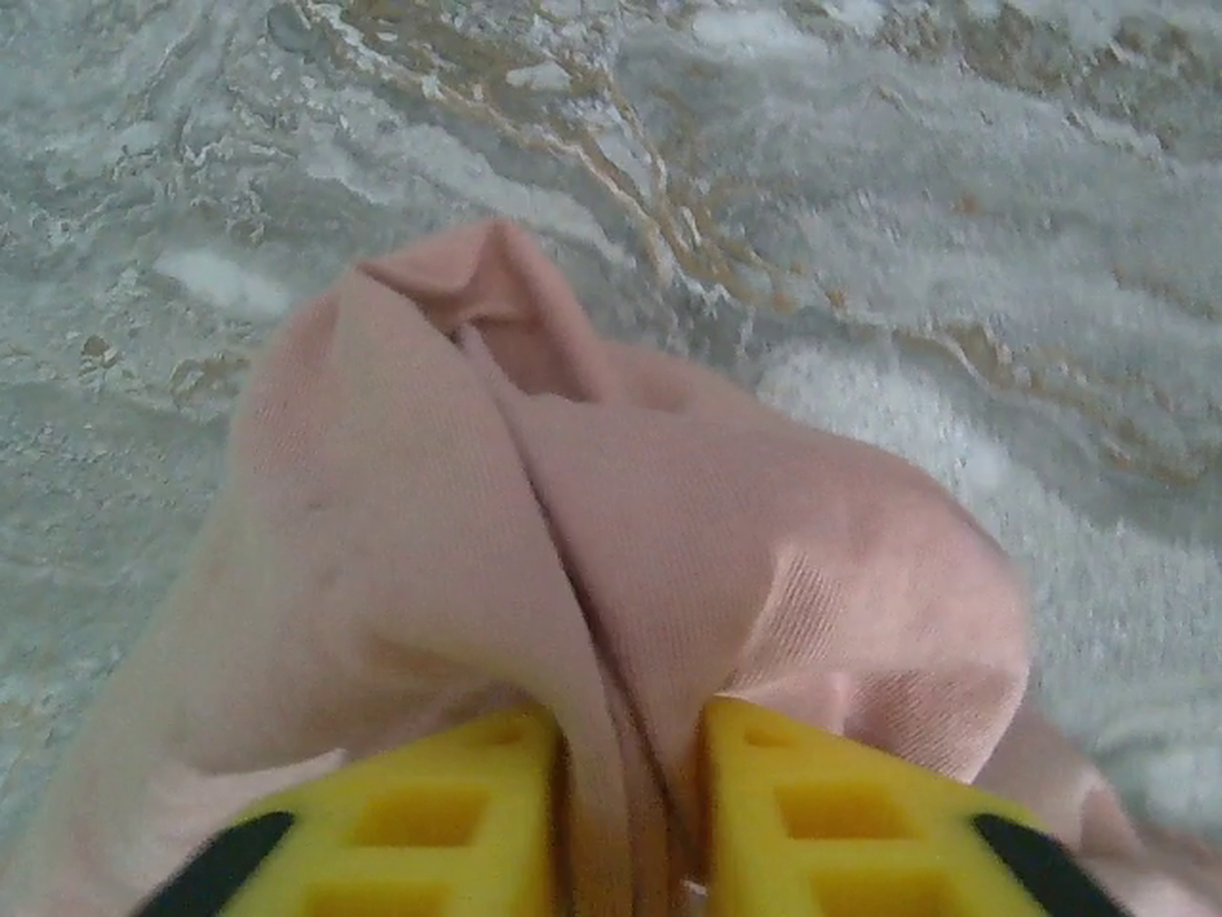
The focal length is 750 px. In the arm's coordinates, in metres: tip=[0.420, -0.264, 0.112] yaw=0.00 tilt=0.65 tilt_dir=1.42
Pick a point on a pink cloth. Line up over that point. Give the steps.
Pink cloth: pixel (468, 476)
Spot straight below the gripper: (630, 741)
Offset right in the image: about -0.021 m
Offset up in the image: about 0.034 m
Image right, in the arm's axes = (cos(yaw), sin(yaw)) = (cos(0.00), sin(0.00)) = (1.000, 0.000)
Image up, in the arm's axes = (-sin(yaw), cos(yaw)) = (0.000, 1.000)
Move = offset right * image right + offset up * image up = -0.021 * (1.000, 0.000) + 0.034 * (0.000, 1.000) = (-0.021, 0.034) m
Target = tip + move = (0.420, -0.264) + (-0.021, 0.034) = (0.399, -0.230) m
Distance to move = sqrt((-0.021)^2 + 0.034^2) = 0.040 m
Lined up before the move (within 0.02 m)? 0.040 >= 0.02, so no
